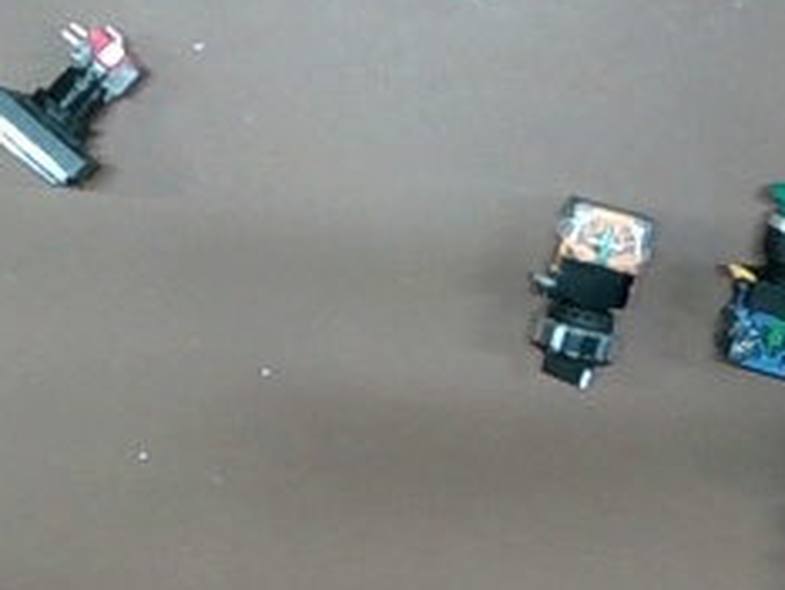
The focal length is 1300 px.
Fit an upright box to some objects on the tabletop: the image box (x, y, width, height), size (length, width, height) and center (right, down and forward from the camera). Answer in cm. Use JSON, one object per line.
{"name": "small black toy figure", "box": [530, 198, 124, 191], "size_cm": [7.5, 3.8, 2.2], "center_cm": [7.9, -0.2, 54.4]}

